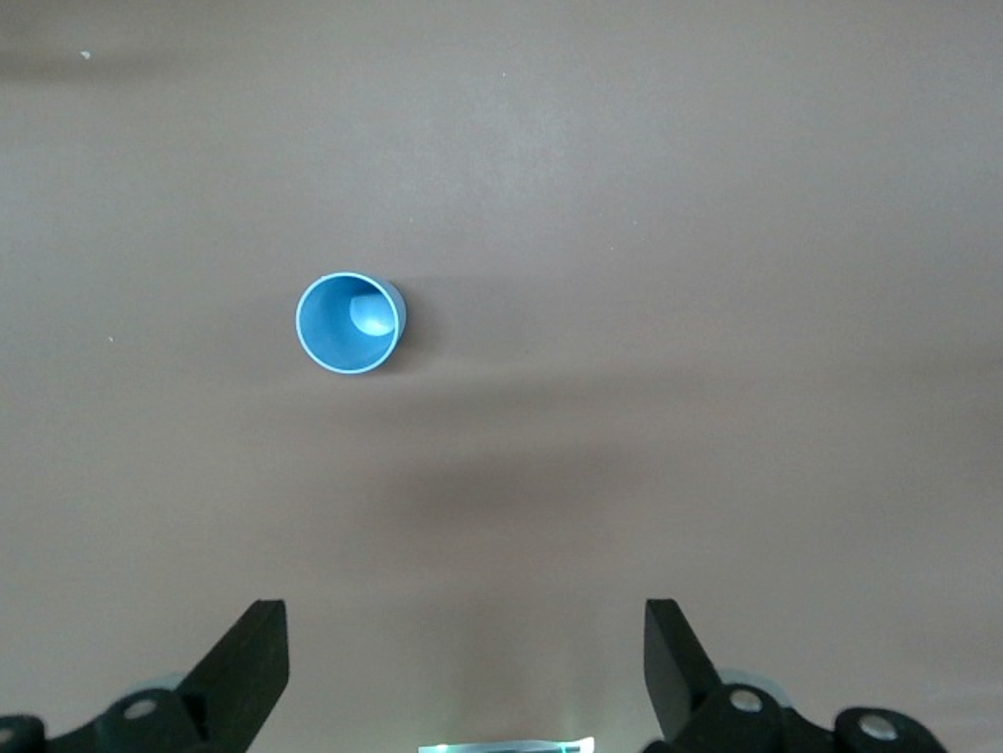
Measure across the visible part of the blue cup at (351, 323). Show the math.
Physical size ≈ 8.7 cm
Opposite edges: (351, 272), (351, 372)
Size in the image = 372 − 272 = 100 px
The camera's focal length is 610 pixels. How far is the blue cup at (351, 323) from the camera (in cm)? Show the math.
Depth = focal length × physical size ÷ size in the image = 610 × 8.7 ÷ 100 = 53.1 cm
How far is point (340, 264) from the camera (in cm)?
56.6
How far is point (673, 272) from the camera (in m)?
0.569
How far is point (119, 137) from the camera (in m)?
0.538
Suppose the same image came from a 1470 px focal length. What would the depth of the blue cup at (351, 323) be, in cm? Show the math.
Depth = focal length × physical size ÷ size in the image = 1470 × 8.7 ÷ 100 = 127.9 cm
